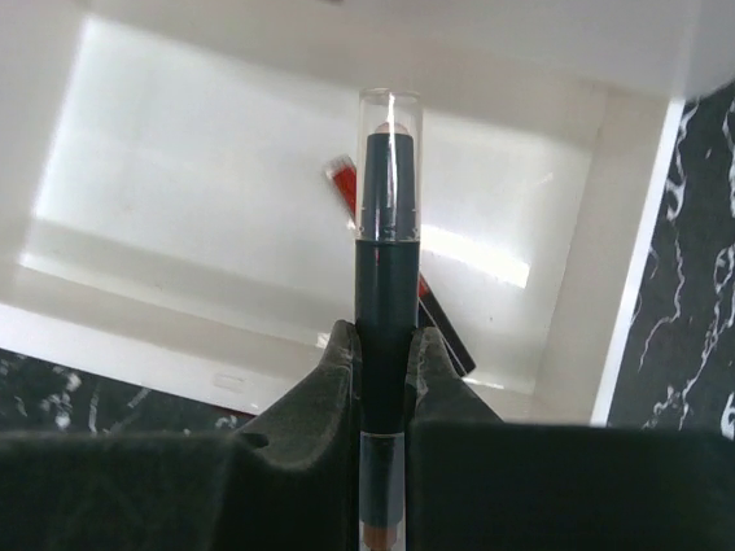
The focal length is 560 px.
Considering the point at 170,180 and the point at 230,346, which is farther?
the point at 170,180

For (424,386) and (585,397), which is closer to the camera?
(424,386)

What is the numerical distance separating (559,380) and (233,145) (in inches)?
6.69

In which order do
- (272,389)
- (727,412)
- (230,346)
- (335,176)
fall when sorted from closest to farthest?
(272,389)
(230,346)
(335,176)
(727,412)

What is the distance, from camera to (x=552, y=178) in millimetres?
247

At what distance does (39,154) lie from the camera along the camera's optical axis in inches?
9.69

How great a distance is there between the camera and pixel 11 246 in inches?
9.51

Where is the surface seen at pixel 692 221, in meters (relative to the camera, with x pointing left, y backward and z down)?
(-0.197, -0.321, -0.033)

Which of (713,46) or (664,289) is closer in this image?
(713,46)

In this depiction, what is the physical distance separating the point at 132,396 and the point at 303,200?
0.546ft

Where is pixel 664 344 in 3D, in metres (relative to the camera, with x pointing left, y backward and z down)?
(-0.177, -0.319, 0.041)

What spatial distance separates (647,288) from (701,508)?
12.90 inches

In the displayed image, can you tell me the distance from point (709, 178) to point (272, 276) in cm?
26.6

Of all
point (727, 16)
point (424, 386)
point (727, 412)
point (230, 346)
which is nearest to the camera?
point (424, 386)

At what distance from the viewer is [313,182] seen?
24.8 cm

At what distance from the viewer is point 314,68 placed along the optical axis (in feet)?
0.818

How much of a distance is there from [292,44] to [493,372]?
0.170 m

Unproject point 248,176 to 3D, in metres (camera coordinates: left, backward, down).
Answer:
(0.051, -0.249, -0.043)

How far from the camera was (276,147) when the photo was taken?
0.817 feet

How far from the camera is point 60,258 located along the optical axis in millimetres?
248

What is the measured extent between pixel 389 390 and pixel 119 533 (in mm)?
99

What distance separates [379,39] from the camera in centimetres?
24.8

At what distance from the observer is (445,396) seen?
0.306 ft
